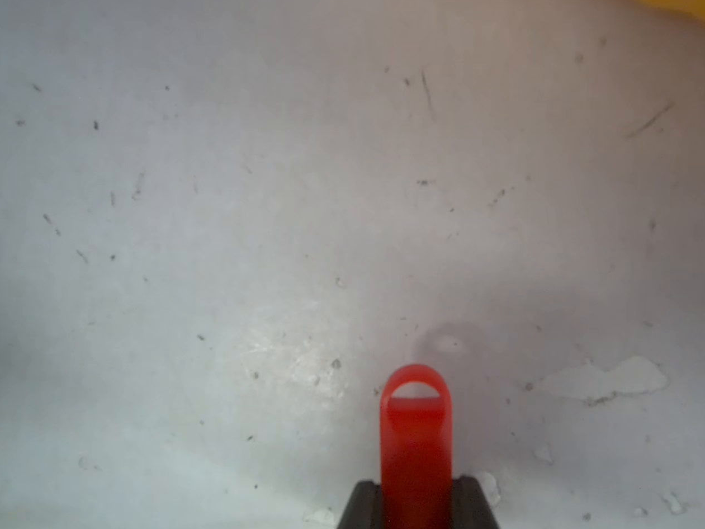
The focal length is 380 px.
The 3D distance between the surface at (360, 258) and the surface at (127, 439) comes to 9 cm.
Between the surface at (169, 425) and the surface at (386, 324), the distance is 7 cm.
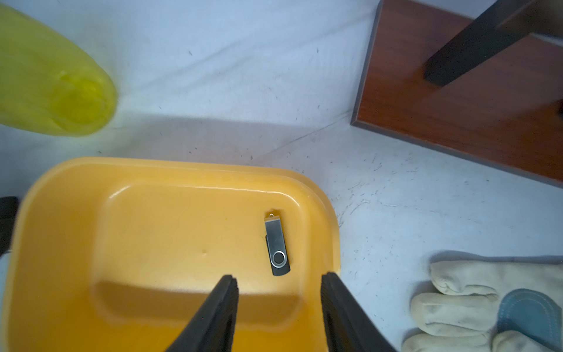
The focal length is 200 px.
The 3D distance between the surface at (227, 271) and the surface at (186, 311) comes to 6 cm.
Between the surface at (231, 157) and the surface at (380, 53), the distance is 20 cm.
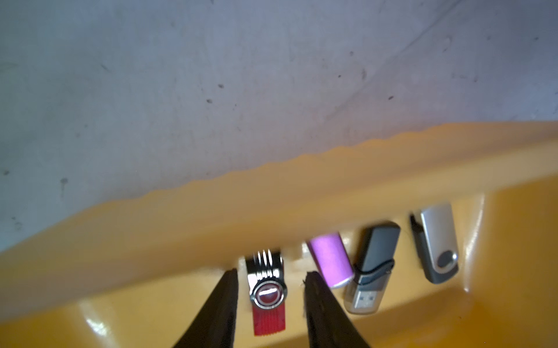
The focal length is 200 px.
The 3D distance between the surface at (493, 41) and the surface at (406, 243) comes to 10 cm.
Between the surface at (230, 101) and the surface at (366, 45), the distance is 6 cm.
